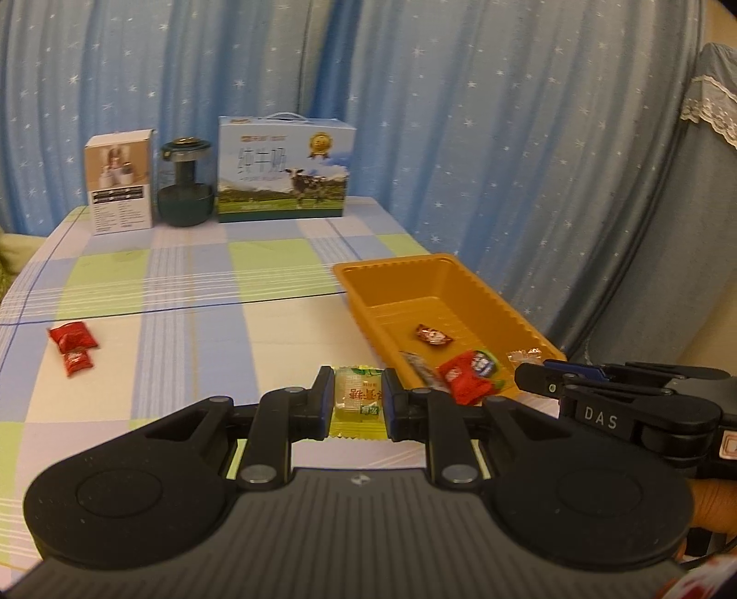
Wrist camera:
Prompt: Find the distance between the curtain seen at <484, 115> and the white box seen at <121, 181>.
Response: 89.7 cm

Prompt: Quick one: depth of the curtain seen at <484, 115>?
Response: 82.4 cm

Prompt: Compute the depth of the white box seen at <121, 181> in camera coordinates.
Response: 51.0 cm

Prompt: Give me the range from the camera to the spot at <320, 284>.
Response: 53.4 cm

